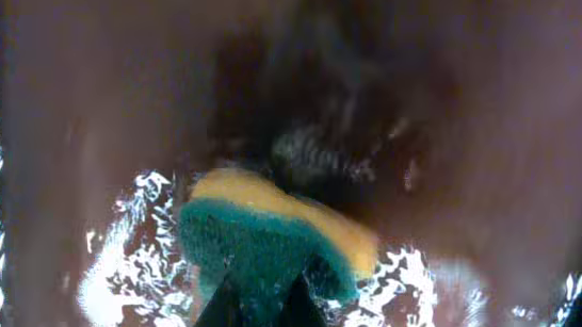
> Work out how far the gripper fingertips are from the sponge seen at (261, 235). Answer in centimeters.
2.2 cm
